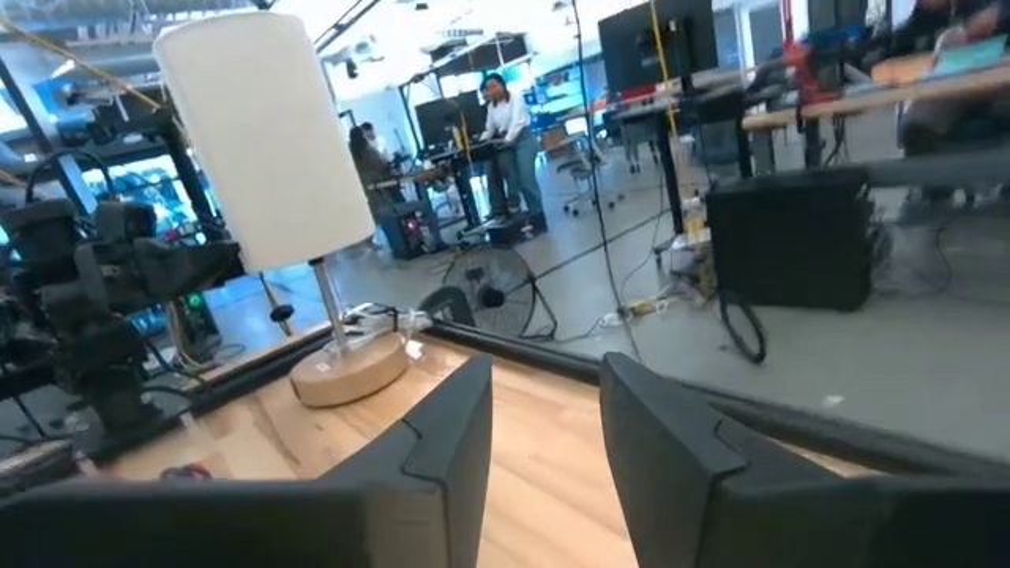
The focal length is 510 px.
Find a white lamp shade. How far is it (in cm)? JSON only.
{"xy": [237, 60], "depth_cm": 48.1}
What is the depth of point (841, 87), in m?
2.470
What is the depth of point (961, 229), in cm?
266.5
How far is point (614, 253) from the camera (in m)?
3.859
